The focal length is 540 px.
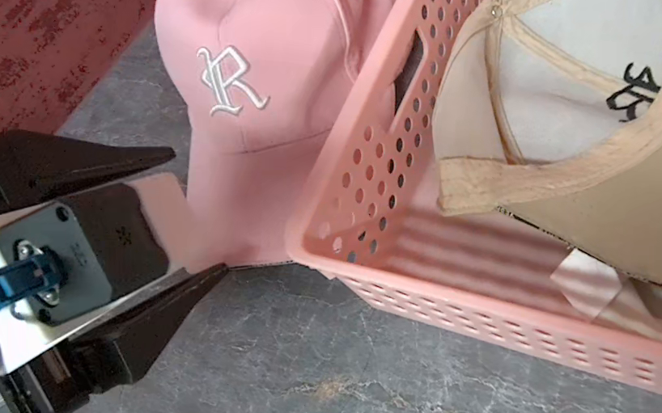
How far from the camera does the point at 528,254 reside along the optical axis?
30.2 centimetres

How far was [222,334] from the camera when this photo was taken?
0.38 m

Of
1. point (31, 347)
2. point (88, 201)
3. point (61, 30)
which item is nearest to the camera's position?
point (88, 201)

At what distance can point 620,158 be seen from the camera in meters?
0.26

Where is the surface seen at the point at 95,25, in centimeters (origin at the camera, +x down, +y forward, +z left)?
(-18.0, 67.3, 24.1)

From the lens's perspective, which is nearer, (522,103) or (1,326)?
(1,326)

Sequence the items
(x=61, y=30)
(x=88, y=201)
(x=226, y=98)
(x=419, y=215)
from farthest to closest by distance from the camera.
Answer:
(x=61, y=30) → (x=226, y=98) → (x=419, y=215) → (x=88, y=201)

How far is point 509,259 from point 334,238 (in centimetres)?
10.2

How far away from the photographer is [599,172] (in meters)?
0.27

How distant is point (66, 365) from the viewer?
24.6cm

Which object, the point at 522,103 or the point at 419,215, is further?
the point at 419,215

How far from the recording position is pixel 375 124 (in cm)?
31.8

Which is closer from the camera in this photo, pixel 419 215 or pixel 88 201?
pixel 88 201

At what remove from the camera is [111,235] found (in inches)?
7.22

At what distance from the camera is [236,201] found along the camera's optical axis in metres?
0.38

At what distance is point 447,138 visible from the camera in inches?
12.49

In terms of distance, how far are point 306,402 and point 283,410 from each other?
0.049 feet

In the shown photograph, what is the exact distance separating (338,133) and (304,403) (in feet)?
0.49

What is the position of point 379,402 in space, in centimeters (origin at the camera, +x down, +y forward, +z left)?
(10.4, 30.6, -2.9)

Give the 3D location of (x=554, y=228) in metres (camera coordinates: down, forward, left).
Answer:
(0.010, 0.257, -0.113)

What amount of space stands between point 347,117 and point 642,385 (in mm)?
200

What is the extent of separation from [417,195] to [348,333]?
0.09 meters

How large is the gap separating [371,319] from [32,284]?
0.19 metres
